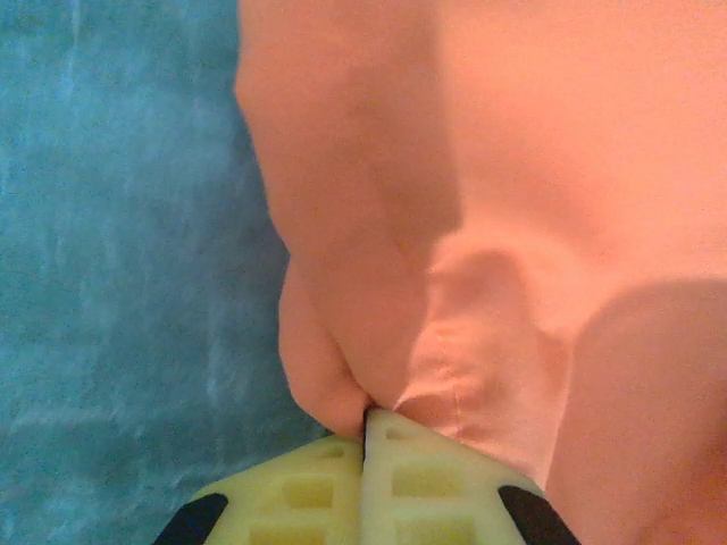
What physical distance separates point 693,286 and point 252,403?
0.361 ft

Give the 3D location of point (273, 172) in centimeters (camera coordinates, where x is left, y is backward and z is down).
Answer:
(1.7, -8.9, -2.0)

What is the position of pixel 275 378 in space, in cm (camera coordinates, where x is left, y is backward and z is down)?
(1.7, -9.3, 2.2)

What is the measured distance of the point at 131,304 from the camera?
0.084m

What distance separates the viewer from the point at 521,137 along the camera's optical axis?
0.098 metres

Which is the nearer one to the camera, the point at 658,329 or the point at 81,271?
the point at 81,271

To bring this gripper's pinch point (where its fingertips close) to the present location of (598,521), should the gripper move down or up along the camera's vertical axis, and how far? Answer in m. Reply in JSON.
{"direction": "down", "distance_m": 0.030}

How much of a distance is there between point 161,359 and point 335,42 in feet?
0.233

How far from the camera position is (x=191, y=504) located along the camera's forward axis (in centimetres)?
6.2

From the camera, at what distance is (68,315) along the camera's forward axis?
0.081 m

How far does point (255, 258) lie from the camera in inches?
3.55

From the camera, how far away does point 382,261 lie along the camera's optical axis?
0.095m

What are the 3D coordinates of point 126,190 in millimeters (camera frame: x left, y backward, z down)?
(43, -82, -15)

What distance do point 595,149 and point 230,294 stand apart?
3.49 inches

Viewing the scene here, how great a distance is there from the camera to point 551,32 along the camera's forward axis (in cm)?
9.8

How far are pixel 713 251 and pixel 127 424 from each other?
14.0cm

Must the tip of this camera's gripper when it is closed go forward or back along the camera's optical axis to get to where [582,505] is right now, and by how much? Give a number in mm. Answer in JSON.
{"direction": "forward", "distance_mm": 20}

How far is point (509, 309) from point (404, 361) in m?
0.027

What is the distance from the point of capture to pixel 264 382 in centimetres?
9.3

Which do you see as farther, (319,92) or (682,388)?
(682,388)

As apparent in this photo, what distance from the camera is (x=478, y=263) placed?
97mm

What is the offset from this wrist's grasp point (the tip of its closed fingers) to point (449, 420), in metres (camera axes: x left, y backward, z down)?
(-0.019, -0.004, -0.002)

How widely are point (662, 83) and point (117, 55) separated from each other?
0.119 meters

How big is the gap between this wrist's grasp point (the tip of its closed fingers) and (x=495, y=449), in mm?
32

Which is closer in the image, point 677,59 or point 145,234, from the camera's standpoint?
point 145,234
